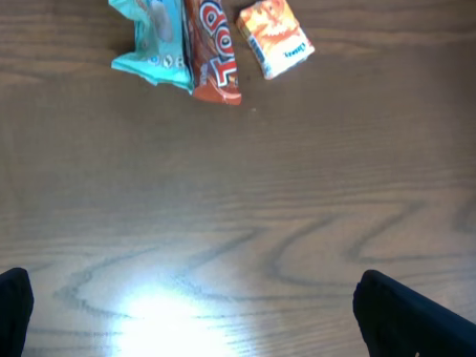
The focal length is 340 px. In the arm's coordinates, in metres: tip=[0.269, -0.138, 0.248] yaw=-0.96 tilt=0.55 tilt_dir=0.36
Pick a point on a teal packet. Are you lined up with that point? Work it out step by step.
Teal packet: pixel (148, 3)
Spot straight below the gripper: (151, 219)
Gap right in the image: about -0.010 m
Gap up in the image: about 0.202 m
Image right, in the arm's axes = (cos(yaw), sin(yaw)) = (cos(-0.96), sin(-0.96)) = (0.574, -0.819)
Image up, in the arm's axes = (-sin(yaw), cos(yaw)) = (0.819, 0.574)
Move = gap right * image right + gap up * image up = -0.010 * (0.574, -0.819) + 0.202 * (0.819, 0.574) = (0.160, 0.124) m
Goal = tip + move = (0.269, -0.138) + (0.160, 0.124) = (0.429, -0.014) m
Distance to move = sqrt(0.160^2 + 0.124^2) = 0.202 m
Lined up (within 0.02 m)? 0.202 >= 0.02, so no
